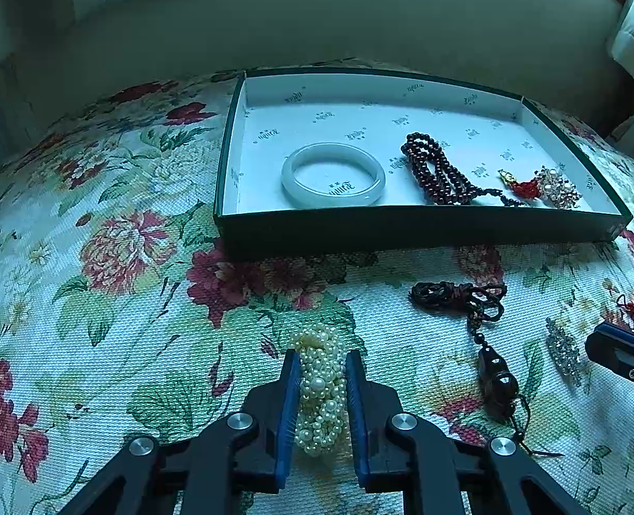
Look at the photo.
Input: Under 40 cm from the camera, point 310,321?
Output: Yes.
Input: Between point 458,277 and point 177,70, which is at greater depth?
Output: Point 177,70.
Input: what's the gap in depth from point 196,318 to point 579,137
Output: 24.6 cm.
